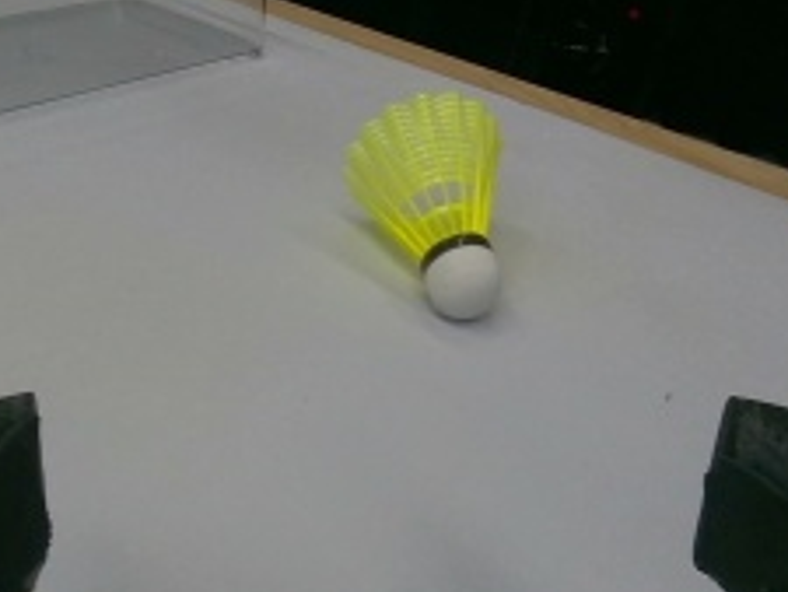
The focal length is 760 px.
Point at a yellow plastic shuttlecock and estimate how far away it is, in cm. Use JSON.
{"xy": [425, 152], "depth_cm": 28.1}
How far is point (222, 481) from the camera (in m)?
0.214
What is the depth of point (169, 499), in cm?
20.7
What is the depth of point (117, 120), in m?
0.398
